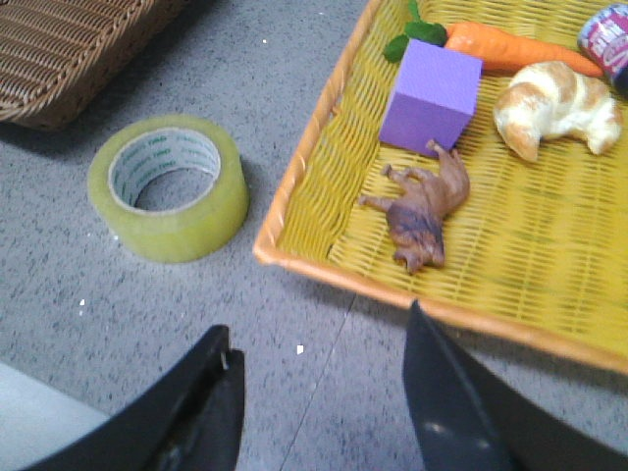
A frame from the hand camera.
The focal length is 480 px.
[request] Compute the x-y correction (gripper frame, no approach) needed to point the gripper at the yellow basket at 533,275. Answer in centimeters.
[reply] Shift 15.4 cm right and 8.6 cm down.
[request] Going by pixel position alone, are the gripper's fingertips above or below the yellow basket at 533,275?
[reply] The gripper's fingertips appear below the yellow basket at 533,275 in the picture.
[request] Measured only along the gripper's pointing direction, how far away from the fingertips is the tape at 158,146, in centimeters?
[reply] About 28.7 cm, forward only.
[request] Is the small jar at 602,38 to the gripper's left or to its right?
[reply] Hmm, right.
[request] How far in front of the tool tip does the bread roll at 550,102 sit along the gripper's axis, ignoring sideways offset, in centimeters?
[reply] About 29.5 cm along the axis.
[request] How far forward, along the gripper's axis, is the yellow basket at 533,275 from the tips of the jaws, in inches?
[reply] 8.5 in ahead.
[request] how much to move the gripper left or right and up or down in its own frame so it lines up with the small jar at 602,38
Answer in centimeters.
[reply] Go 24.6 cm right and 7.3 cm up.
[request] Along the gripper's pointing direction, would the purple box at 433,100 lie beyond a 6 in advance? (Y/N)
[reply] Y
